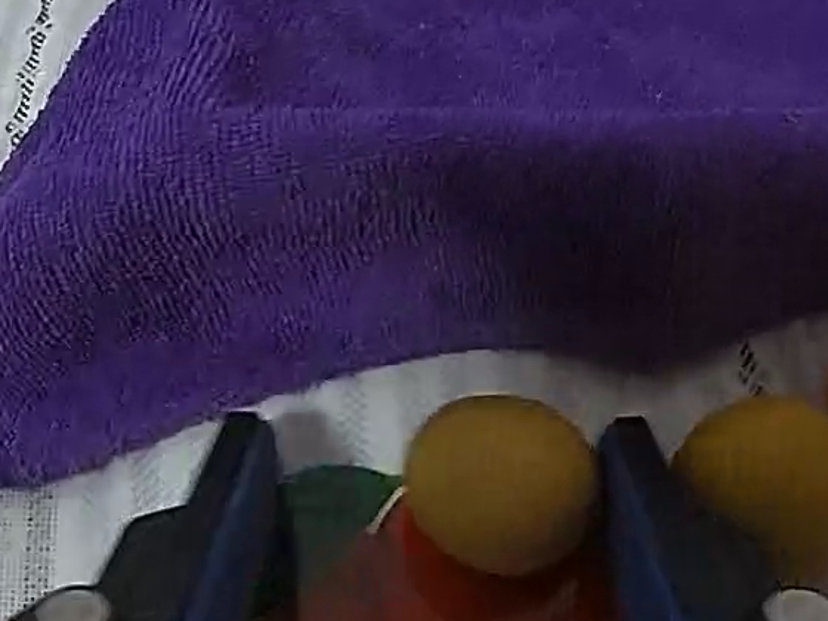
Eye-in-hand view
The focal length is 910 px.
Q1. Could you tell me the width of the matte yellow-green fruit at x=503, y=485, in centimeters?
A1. 2.4 centimeters

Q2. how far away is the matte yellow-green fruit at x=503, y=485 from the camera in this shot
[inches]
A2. 4.2 inches

